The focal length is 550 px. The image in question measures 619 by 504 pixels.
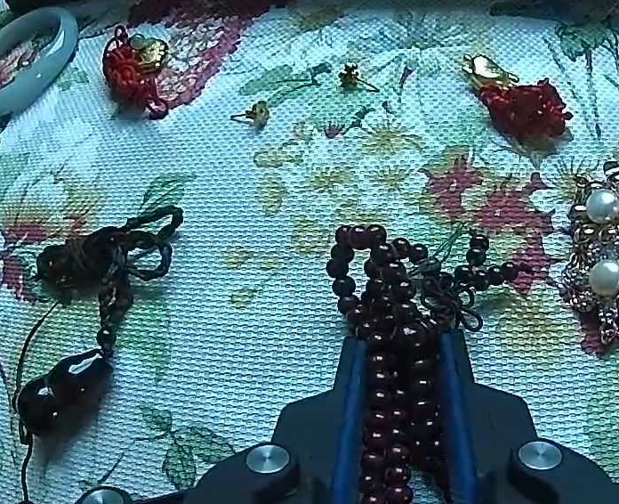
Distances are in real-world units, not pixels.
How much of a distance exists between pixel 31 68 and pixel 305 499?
0.217m

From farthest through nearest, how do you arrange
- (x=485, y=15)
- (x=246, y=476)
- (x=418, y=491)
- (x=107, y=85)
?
1. (x=107, y=85)
2. (x=485, y=15)
3. (x=418, y=491)
4. (x=246, y=476)

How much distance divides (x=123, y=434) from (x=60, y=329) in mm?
41

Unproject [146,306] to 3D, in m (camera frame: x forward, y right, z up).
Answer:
(0.154, -0.048, -0.016)

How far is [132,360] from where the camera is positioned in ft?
0.481

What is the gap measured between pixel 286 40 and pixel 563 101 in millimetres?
106

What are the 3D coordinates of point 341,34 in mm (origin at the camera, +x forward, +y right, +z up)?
(193, 10, 81)

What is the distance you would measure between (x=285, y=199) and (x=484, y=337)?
0.230 feet

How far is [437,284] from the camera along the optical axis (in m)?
0.130

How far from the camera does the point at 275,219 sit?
0.159 meters

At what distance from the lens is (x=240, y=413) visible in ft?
0.438

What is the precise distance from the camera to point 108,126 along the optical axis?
19.5cm

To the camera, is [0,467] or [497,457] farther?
[0,467]

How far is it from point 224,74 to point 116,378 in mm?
114

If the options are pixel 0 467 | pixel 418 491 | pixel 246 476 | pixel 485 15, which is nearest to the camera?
pixel 246 476

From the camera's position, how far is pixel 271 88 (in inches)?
7.31

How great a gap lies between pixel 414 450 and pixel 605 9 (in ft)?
0.591

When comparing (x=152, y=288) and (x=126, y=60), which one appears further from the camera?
(x=126, y=60)

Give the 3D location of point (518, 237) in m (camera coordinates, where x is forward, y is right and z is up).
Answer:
(0.140, 0.056, 0.004)

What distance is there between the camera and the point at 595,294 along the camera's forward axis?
0.398 ft

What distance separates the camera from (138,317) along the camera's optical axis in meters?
0.153

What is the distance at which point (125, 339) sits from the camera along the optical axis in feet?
0.493

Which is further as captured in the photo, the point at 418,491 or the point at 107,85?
the point at 107,85
